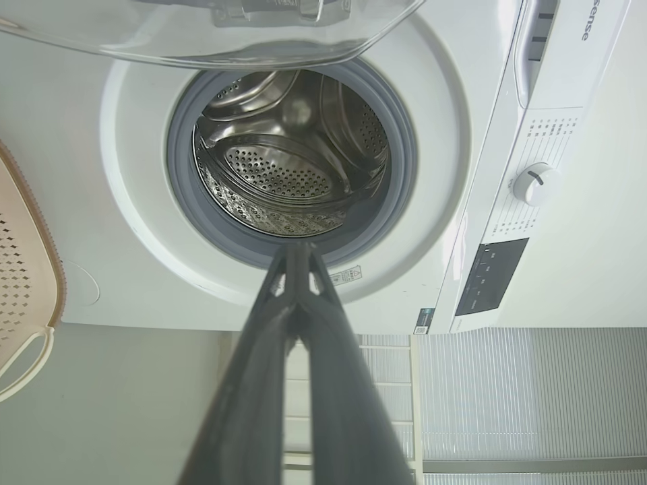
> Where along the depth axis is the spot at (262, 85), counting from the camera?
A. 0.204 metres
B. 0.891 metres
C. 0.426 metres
C
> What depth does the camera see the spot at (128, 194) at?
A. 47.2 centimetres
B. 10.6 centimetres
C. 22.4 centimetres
A
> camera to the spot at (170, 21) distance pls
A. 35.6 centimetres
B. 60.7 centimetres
A
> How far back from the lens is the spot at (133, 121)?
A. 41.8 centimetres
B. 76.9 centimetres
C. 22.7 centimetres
A
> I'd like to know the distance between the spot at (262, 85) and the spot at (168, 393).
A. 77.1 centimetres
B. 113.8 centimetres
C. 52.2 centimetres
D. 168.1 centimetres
B
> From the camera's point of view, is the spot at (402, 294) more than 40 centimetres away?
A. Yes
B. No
A
